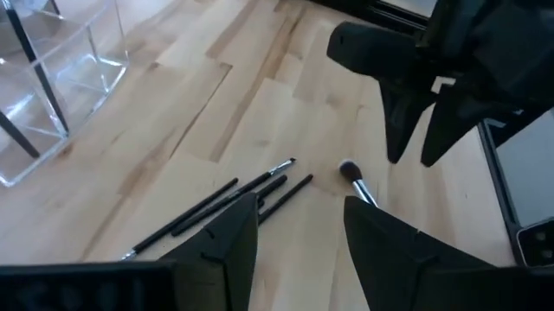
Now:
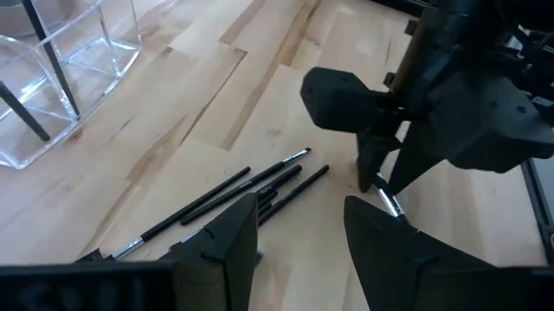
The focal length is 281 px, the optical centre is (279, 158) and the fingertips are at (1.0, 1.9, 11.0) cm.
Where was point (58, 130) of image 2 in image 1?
[47, 146]
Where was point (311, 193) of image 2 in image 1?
[296, 202]
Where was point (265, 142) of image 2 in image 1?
[252, 152]
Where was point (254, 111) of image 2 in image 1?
[241, 123]
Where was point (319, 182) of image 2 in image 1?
[304, 191]
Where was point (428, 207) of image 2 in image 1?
[406, 213]
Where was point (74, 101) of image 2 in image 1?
[63, 118]
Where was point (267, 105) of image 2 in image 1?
[253, 118]
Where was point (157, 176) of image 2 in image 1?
[148, 189]
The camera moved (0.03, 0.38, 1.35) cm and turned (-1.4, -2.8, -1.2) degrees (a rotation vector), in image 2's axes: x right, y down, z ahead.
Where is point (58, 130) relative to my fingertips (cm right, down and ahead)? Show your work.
In image 1: (47, 146)
Lens distortion: small, but there's too little parallax to triangulate reliably
Depth by eye ≈ 24.4 cm
Right of the camera ≈ -19.5 cm
Down from the camera ≈ -2.5 cm
Offset = (right, down, depth) - fingertips = (-19.5, -2.5, 24.4) - (1.0, 1.9, 11.0) = (-20.5, -4.4, 13.4) cm
Between the fingers? no
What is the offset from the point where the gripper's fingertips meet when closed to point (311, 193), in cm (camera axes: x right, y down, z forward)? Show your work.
In image 1: (296, 202)
Lens distortion: small
Without the rotation = (296, 202) rotated by (1.4, 2.8, 1.2) degrees = (309, 196)
Disparity in y = 196 - 193 = 3 px, too small to triangulate
Depth by eye ≈ 25.7 cm
Right of the camera = (x - centre x) * depth / focal length = (311 - 279) * 25.7 / 281 = 2.9 cm
Down from the camera = (y - centre y) * depth / focal length = (193 - 158) * 25.7 / 281 = 3.2 cm
Offset = (right, down, depth) - fingertips = (2.9, 3.2, 25.7) - (1.0, 1.9, 11.0) = (1.9, 1.3, 14.7) cm
Between the fingers? no
